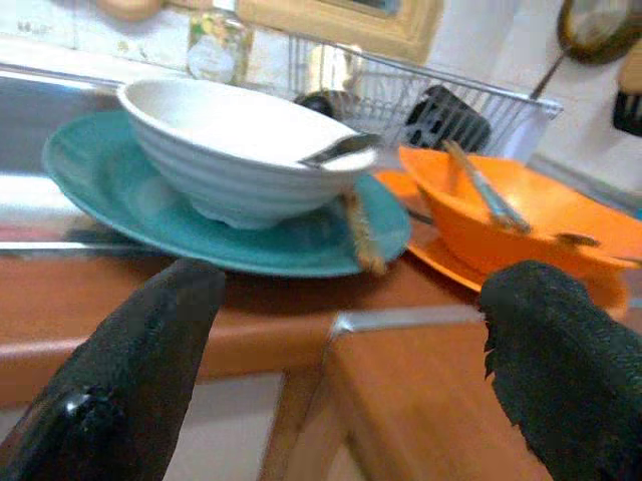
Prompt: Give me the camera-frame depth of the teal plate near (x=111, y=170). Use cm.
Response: Approximately 25.1 cm

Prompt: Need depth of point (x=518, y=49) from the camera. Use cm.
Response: Approximately 75.9 cm

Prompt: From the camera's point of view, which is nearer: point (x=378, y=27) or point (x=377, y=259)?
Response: Point (x=377, y=259)

